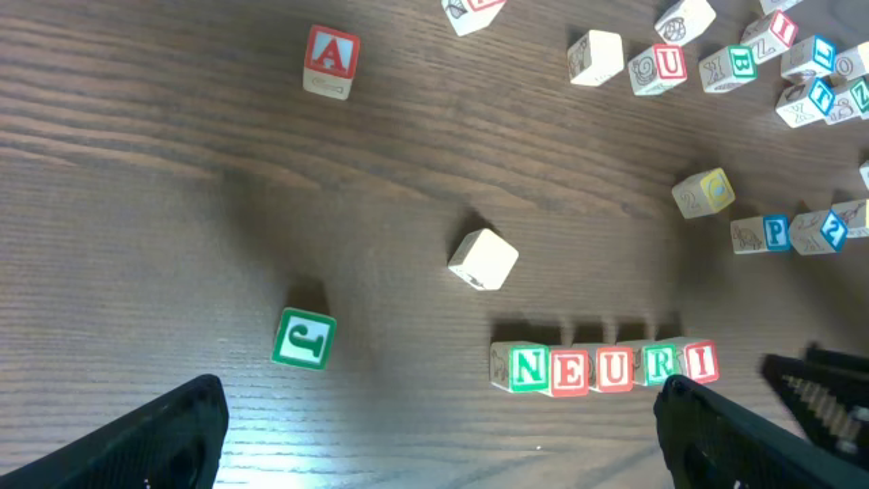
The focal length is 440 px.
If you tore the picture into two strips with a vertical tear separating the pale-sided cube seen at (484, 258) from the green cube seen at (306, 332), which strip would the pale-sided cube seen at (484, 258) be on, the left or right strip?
right
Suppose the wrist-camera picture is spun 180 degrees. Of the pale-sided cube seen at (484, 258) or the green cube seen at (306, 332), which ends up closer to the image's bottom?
the pale-sided cube
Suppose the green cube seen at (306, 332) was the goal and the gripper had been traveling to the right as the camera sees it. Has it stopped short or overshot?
overshot
